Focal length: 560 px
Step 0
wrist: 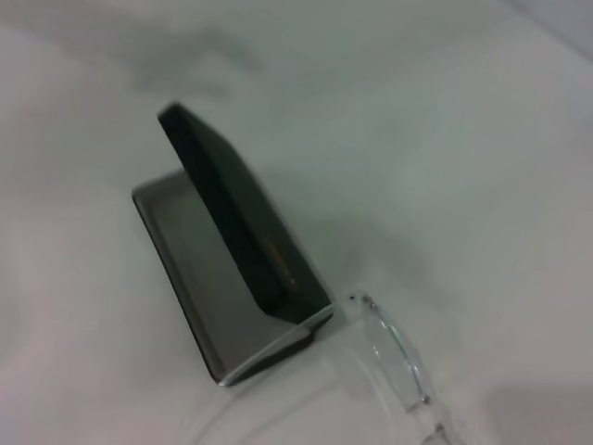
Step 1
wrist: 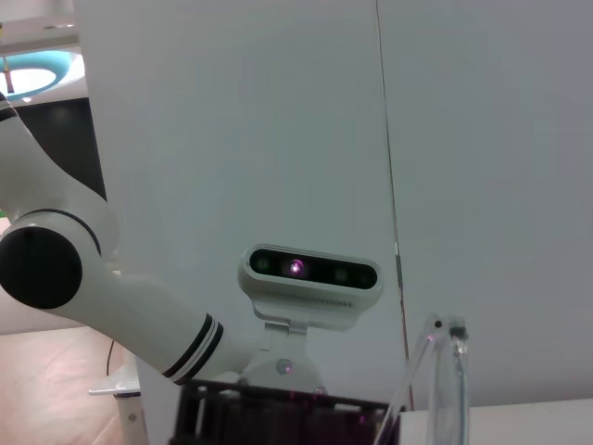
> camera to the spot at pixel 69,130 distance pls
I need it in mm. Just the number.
3742
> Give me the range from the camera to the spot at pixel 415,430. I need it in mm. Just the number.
713
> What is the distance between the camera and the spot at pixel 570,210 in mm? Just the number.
744
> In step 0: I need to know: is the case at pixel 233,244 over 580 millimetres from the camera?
Nope.
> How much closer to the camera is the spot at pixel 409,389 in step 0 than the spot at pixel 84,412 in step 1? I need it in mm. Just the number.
1910
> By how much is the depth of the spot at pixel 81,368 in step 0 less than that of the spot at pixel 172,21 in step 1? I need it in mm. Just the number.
405
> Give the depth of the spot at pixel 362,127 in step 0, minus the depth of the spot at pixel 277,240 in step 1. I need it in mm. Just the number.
-323
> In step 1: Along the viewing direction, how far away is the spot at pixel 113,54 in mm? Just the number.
761
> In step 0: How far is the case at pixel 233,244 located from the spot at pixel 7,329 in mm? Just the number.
173
